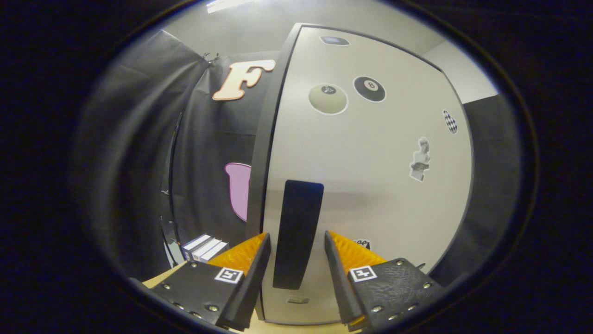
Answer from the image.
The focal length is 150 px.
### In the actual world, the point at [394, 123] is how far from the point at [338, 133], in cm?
7.2 cm

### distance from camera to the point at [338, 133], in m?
0.140 m

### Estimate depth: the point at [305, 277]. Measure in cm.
13.7 cm

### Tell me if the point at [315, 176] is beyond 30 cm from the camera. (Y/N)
N

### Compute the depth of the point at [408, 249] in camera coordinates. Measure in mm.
137 mm

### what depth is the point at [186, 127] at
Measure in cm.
55.9 cm

